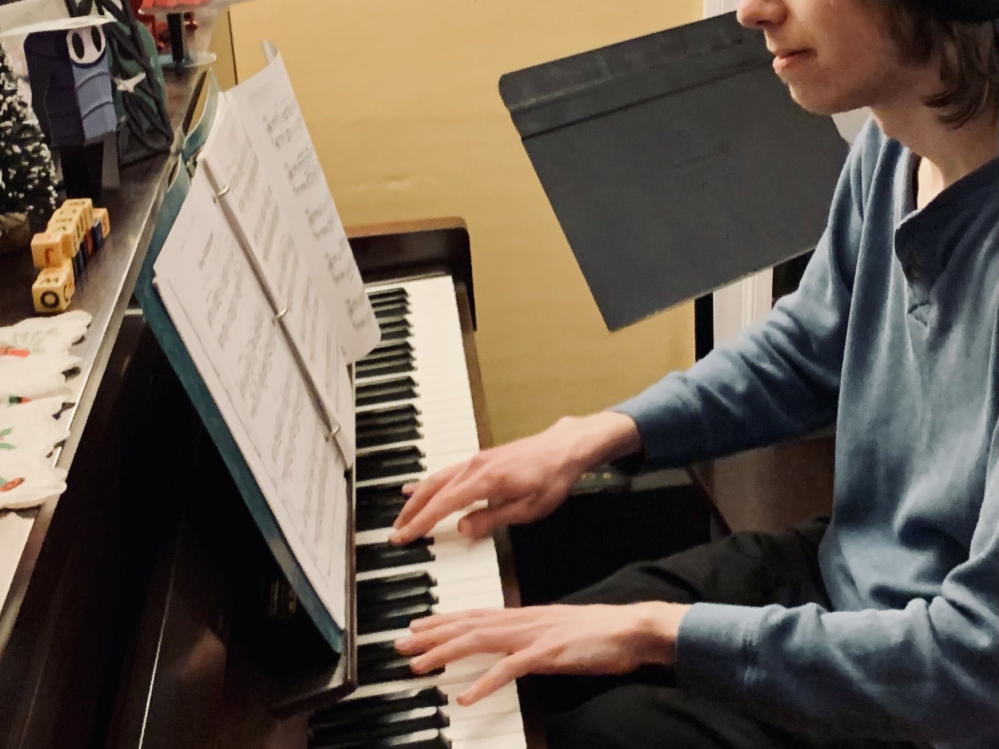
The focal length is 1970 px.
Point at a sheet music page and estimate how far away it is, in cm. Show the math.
Location: (259, 388)
Edge pixels: (184, 203), (345, 625)
Size in the image = √((345 - 184)² + (625 - 203)²) = 452 px
True size ≈ 26.9 cm
Distance = focal length × true size / size in the image = 1970 × 26.9 / 452 = 117.2 cm
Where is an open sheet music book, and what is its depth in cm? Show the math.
Location: (273, 320)
Edge pixels: (241, 84), (338, 627)
Size in the image = √((338 - 241)² + (627 - 84)²) = 552 px
True size ≈ 35.2 cm
Distance = focal length × true size / size in the image = 1970 × 35.2 / 552 = 125.6 cm
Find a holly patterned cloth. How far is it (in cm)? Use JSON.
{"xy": [6, 430], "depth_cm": 93.8}
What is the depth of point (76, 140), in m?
1.163
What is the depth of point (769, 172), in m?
1.613
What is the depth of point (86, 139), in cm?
116.5
